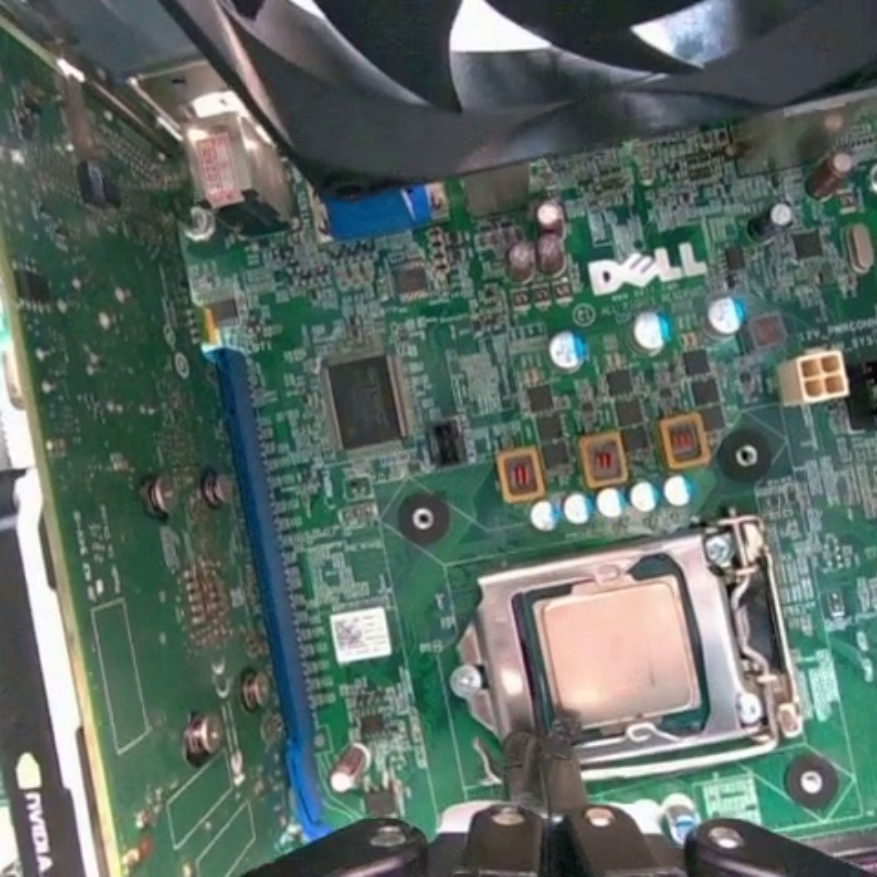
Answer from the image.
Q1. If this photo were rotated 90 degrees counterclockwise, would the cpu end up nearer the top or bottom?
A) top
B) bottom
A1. A) top

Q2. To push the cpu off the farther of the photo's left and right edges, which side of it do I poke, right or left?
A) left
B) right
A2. B) right

